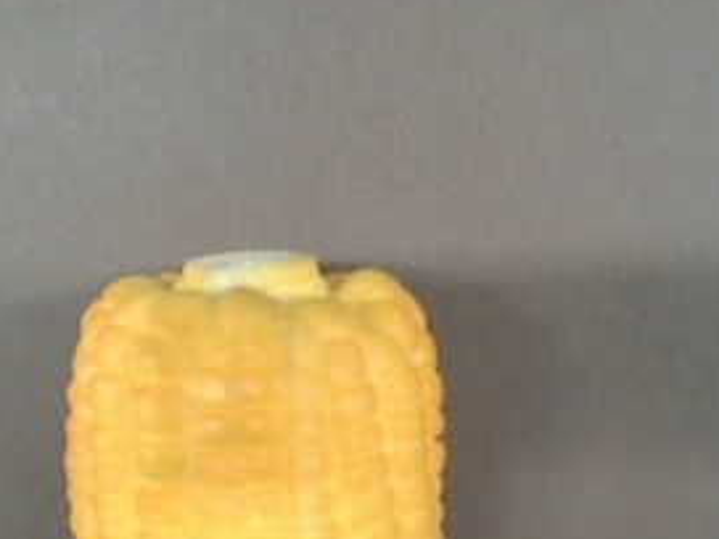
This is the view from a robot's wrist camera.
the point at (305,114) z distance from camera - 16.3 cm.
lens-to-point at (27,165) distance - 16.3 cm.
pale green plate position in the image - Not visible.
corn (x, y) - (249,524)
